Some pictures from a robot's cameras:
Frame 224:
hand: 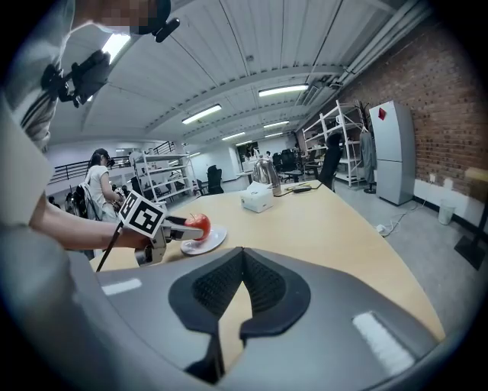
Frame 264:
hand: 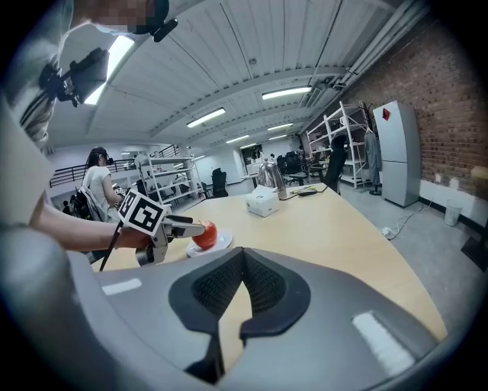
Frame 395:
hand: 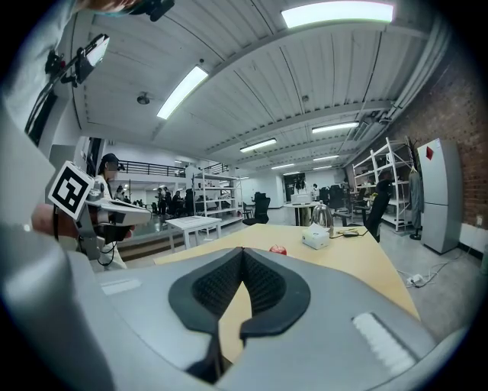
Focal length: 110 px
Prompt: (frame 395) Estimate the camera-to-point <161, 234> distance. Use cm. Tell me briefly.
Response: Measured from the camera, point <161, 234> is 247 centimeters away.

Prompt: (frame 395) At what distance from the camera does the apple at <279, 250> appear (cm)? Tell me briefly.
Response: The distance between the lens and the apple at <279, 250> is 44 centimeters.

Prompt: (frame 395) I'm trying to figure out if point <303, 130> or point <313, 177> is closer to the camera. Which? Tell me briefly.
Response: Point <303, 130> and point <313, 177> differ in depth, and the closer of them is point <303, 130>.

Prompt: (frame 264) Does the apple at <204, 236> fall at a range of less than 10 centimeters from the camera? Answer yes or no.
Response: No

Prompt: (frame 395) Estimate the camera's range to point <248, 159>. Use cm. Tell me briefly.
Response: The distance from the camera to point <248, 159> is 515 centimeters.

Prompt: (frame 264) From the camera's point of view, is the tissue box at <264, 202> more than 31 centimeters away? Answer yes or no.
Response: Yes

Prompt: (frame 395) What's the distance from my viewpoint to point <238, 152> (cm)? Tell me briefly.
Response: The range from the camera to point <238, 152> is 457 centimeters.

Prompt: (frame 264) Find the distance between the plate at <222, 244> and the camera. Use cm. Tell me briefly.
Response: In camera coordinates, the plate at <222, 244> has a depth of 33 centimeters.

